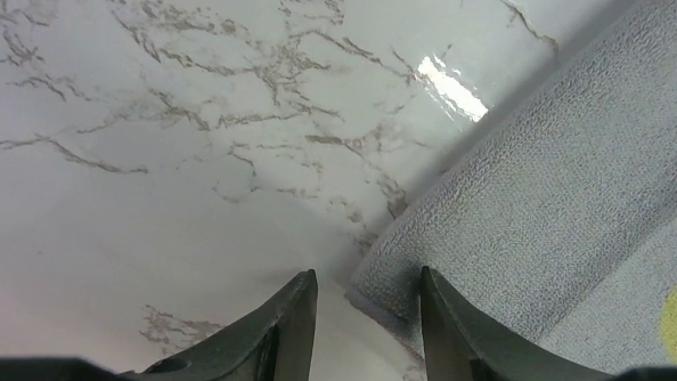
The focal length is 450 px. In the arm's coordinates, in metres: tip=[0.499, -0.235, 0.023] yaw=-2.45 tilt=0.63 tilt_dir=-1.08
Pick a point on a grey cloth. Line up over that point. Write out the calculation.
Grey cloth: pixel (568, 224)
Going straight down, the gripper lands at: (366, 275)
Gap right in the image ≈ 0.071 m
Gap up in the image ≈ 0.014 m
Image right, in the arm's axes = (cos(yaw), sin(yaw)) = (cos(-2.45), sin(-2.45)) = (-0.770, -0.638)
Image up, in the arm's axes = (-sin(yaw), cos(yaw)) = (0.638, -0.770)
Move = gap right · image right + gap up · image up = 0.071 · (-0.770, -0.638) + 0.014 · (0.638, -0.770) = (-0.046, -0.056) m
Target = tip + move = (0.499, -0.235) + (-0.046, -0.056) = (0.453, -0.291) m
Length of the move = √((-0.046)² + (-0.056)²) = 0.072 m
Lined up already (within 0.02 m)? 0.072 ≥ 0.02, so no
